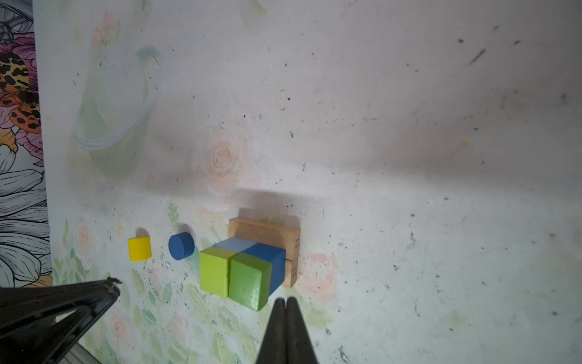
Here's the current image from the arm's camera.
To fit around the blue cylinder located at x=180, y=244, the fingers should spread 0.032 metres.
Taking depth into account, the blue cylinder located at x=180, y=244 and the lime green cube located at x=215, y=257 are 0.113 metres apart.
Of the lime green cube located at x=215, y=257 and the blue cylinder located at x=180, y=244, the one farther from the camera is the blue cylinder.
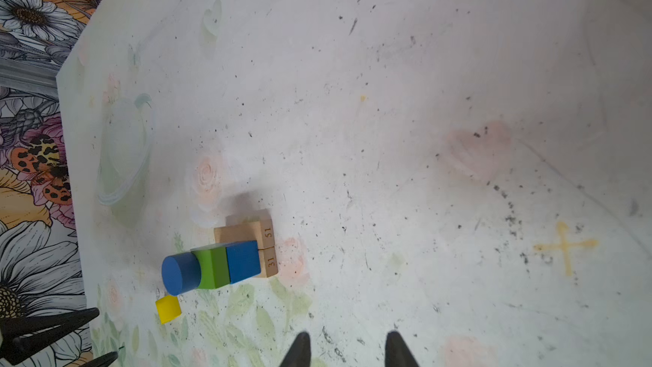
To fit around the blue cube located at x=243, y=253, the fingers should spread 0.028 metres.
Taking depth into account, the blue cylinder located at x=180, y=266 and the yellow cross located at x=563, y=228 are 0.253 metres apart.
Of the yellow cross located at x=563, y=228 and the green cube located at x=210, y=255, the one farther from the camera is the green cube.
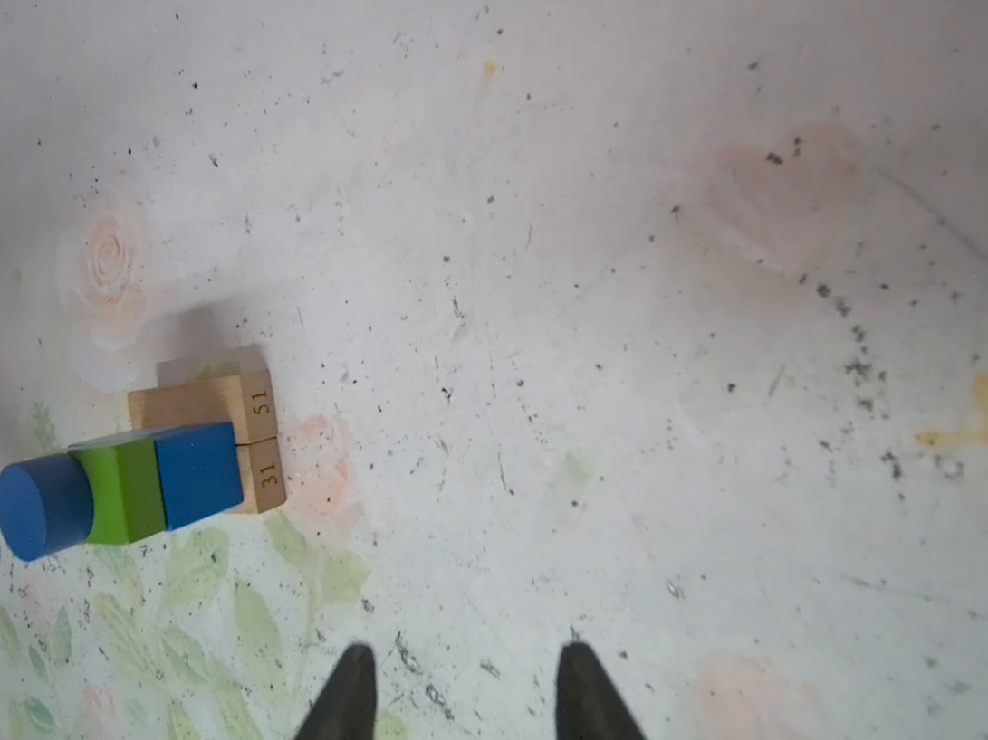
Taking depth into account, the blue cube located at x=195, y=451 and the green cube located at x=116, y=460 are 0.027 metres apart.
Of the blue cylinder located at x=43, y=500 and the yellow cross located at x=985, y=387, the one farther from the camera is the blue cylinder.
